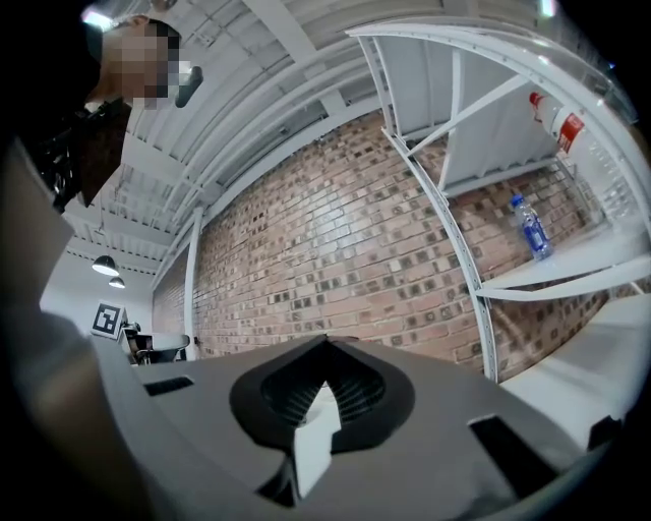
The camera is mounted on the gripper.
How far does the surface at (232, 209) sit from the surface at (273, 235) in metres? Straight line: 0.821 m.
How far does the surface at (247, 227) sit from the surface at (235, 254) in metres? Straight line: 0.256 m.
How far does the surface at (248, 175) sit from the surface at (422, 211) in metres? Straight line: 1.651 m.
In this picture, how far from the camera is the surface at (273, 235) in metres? Its depth is about 1.013 m.
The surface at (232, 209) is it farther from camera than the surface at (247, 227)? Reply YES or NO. YES
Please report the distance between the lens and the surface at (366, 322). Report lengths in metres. It's about 0.621 m away.
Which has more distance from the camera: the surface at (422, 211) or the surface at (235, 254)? I think the surface at (235, 254).
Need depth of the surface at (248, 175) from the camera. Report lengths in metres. Depth: 1.435 m.
